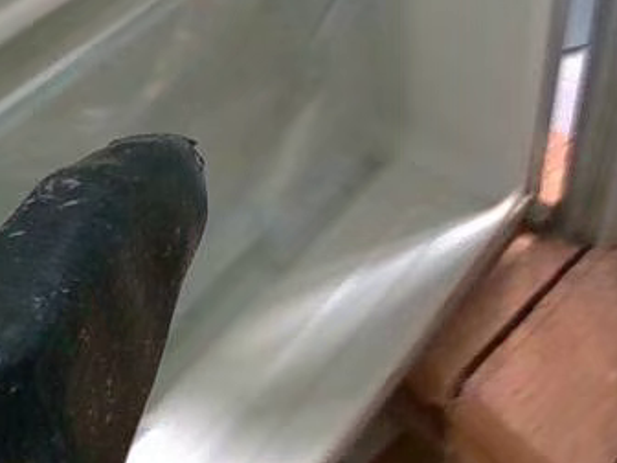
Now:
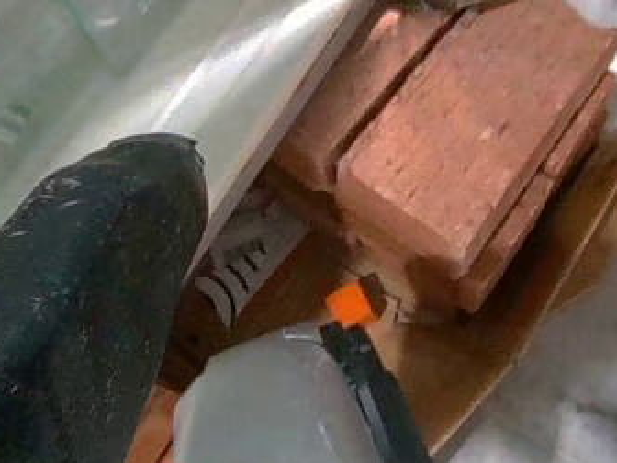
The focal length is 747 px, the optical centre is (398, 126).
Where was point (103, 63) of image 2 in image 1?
[267, 261]
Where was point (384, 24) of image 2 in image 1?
[515, 250]
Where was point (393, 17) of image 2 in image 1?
[524, 243]
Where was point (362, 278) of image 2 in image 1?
out of view
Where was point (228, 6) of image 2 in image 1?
[383, 219]
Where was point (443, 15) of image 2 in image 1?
[574, 248]
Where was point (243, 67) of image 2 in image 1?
[393, 280]
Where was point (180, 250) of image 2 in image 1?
on the gripper
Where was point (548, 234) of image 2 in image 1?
out of view
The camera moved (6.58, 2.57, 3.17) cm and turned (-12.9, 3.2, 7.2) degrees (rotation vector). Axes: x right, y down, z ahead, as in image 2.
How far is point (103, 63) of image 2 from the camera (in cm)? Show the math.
Same point in image 1: (267, 261)
Lens distortion: small
Corrected for the turn = (267, 261) rotated by (12.9, -3.2, -7.2) degrees = (234, 110)
Parallax in x = 234 - 103 = 131 px
Pixels from centre = 234 - 398 = -164 px
Depth = (focal length * move right - pixels from centre * move ahead) / parallax = (747 * 6.58 - (-164) * 3.17) / 131 = (4915.26 - (-519.88)) / 131 = 5435.14 / 131 = 41.5 cm
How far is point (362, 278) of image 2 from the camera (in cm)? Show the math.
Same point in image 1: out of view, so can't triangulate
Estimated depth: about 60.7 cm
